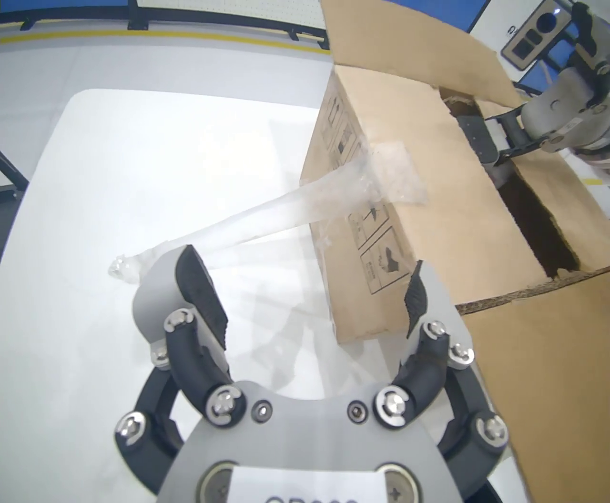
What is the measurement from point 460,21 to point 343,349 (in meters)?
3.281

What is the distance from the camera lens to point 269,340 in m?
0.241

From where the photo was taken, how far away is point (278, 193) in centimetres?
33.2

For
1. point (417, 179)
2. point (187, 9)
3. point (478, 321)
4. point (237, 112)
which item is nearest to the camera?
point (478, 321)

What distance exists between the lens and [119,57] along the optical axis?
1.337 m

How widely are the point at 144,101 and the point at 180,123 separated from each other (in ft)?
0.256

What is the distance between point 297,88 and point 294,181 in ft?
5.316

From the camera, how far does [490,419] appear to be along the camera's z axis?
6.1 centimetres

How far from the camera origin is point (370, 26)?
230 millimetres

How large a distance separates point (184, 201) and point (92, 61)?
6.243 feet

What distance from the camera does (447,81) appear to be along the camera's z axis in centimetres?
24.7

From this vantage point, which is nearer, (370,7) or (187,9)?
(370,7)

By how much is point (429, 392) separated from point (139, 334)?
0.253 m

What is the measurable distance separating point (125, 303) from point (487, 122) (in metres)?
0.397

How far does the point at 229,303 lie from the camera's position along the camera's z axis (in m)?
0.248

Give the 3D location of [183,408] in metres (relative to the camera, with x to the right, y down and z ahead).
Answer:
(-0.115, 0.143, 0.198)

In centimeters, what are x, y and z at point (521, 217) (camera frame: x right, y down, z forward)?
(28.3, -4.6, 29.0)

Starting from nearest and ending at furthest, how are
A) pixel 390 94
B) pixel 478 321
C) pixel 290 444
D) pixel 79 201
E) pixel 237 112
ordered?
pixel 290 444
pixel 478 321
pixel 390 94
pixel 79 201
pixel 237 112

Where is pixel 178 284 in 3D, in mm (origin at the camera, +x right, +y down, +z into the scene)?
(-50, 12, 85)

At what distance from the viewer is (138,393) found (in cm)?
19.3

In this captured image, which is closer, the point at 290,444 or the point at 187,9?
the point at 290,444

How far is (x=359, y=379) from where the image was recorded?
24.3 centimetres

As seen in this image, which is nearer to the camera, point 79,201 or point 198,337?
point 198,337
